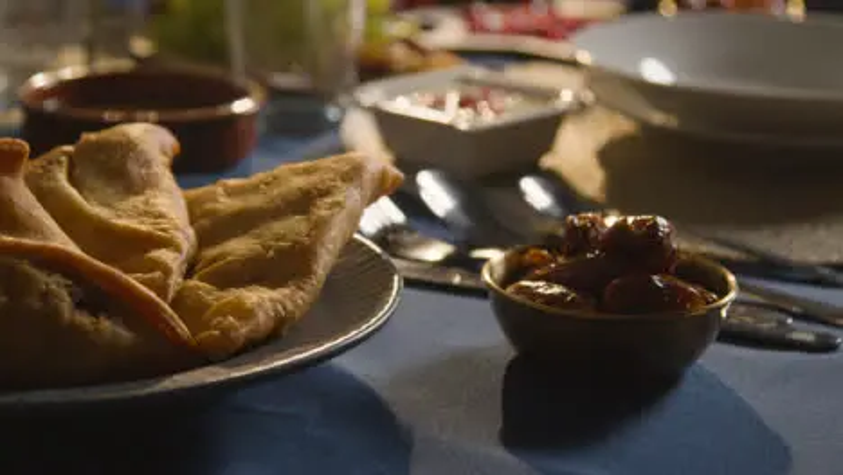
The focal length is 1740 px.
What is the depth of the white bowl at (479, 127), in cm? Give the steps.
Edges: (354, 91), (553, 141)
Actual span ≈ 12.4 cm
Span in pixels = √((553 − 354)² + (141 − 91)²) = 205 px
Depth = focal length × actual span / span in pixels = 1740 × 12.4 / 205 = 105.2 cm
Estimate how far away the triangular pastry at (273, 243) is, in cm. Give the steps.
Edges: (184, 190), (395, 189)
Actual span ≈ 8.8 cm
Span in pixels = √((395 − 184)² + (190 − 189)²) = 211 px
Depth = focal length × actual span / span in pixels = 1740 × 8.8 / 211 = 72.6 cm
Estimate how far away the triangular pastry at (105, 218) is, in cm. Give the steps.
Edges: (161, 126), (162, 299)
Actual span ≈ 7.3 cm
Span in pixels = √((162 − 161)² + (299 − 126)²) = 173 px
Depth = focal length × actual span / span in pixels = 1740 × 7.3 / 173 = 73.4 cm
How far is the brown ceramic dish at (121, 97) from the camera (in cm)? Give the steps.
Edges: (19, 98), (257, 127)
Actual span ≈ 14.5 cm
Span in pixels = √((257 − 19)² + (127 − 98)²) = 240 px
Depth = focal length × actual span / span in pixels = 1740 × 14.5 / 240 = 105.1 cm
